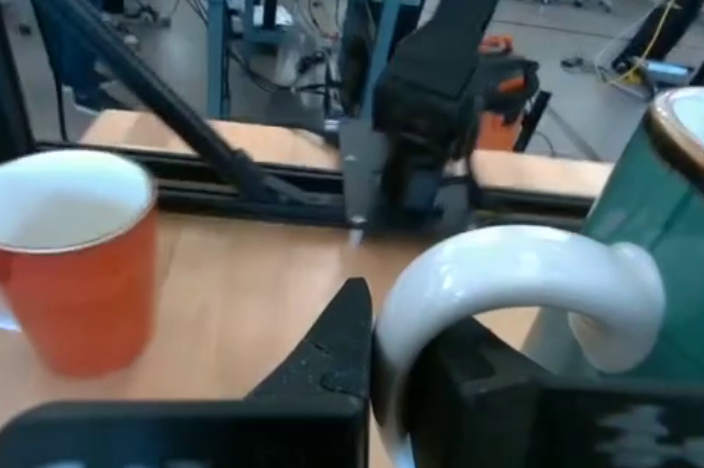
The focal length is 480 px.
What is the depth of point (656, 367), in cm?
7.9
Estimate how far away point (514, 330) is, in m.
0.38
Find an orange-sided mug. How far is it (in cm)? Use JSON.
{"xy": [56, 225], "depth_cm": 24.0}
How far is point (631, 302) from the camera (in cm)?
7.6
